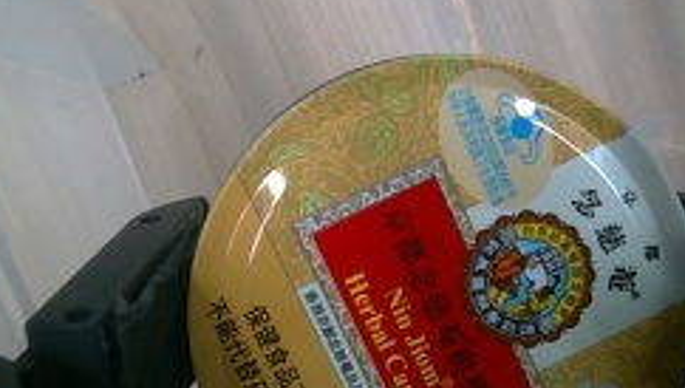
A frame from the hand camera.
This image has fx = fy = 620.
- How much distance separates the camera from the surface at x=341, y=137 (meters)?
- 0.08 metres
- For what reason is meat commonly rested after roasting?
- Resting allows the meat to retain more of its juices when it is carved.
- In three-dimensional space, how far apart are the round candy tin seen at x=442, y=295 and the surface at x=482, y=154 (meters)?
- 0.02 metres
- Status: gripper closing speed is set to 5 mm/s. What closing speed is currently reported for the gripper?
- The reported gripper closing speed is 5 mm/s.
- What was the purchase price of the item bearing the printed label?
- It cannot be determined.
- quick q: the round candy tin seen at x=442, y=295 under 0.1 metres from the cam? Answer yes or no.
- yes
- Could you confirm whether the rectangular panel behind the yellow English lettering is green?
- The panel behind the yellow English lettering is red, not green.
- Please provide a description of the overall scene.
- A round, mostly gold object with a decorated, printed face fills much of the view, with a pale, wood-like surface behind it. A dark gripper part is visible at the lower left. The printing includes Chinese characters, English words and a circular emblem.
